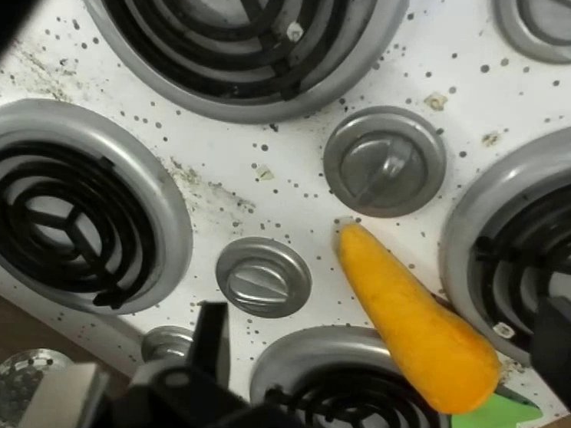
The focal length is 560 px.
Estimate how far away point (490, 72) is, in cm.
22.3
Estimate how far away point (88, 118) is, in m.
0.275
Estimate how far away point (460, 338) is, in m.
0.270
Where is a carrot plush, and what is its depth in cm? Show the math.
Pixel: (420, 324)
Edges: (338, 252), (486, 400)
Size in the image = √((486 - 338)² + (400 - 252)²) = 209 px
Physical size ≈ 10.1 cm
Depth = focal length · physical size / size in the image = 560 · 10.1 / 209 = 27.1 cm
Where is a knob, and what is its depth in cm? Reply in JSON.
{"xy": [384, 162], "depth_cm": 23.7}
